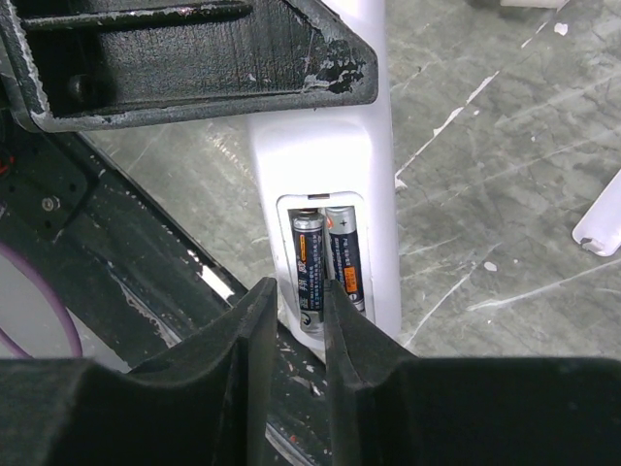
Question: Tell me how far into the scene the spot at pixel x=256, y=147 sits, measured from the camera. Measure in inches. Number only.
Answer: 4.9

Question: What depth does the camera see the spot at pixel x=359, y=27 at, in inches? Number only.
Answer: 4.1

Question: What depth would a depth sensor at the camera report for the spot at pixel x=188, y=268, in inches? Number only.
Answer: 12.5

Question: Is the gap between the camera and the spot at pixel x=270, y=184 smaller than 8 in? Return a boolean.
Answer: True

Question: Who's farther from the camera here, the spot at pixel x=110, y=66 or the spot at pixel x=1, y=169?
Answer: spot at pixel x=1, y=169

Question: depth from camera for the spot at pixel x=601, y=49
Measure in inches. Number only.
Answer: 9.0

